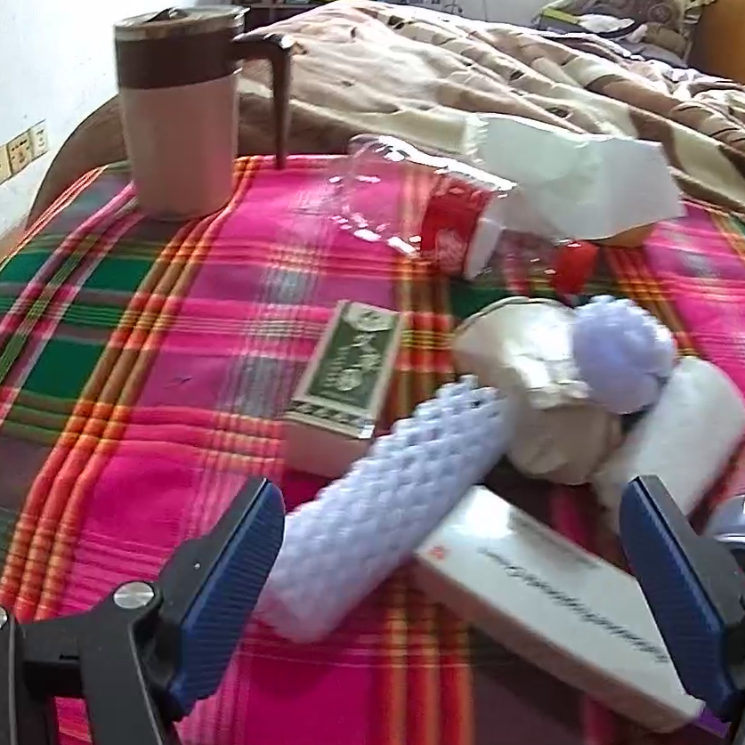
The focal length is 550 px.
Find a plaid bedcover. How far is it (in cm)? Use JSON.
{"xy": [102, 349], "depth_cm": 22.6}
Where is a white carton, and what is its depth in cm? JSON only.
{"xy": [547, 600], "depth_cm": 15.1}
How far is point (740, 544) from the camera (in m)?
0.149
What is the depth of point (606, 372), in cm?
15.6
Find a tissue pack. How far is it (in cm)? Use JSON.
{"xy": [583, 180], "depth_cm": 33.5}
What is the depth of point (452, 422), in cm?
18.7
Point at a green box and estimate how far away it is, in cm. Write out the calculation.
Pixel: (347, 376)
Endpoints: (302, 377), (384, 402)
Size in pixels = sqrt((384 - 302)^2 + (402 - 377)^2) = 86 px
Real size ≈ 3.1 cm
Distance from the camera = focal length * real size / size in pixels = 550 * 3.1 / 86 = 19.8 cm
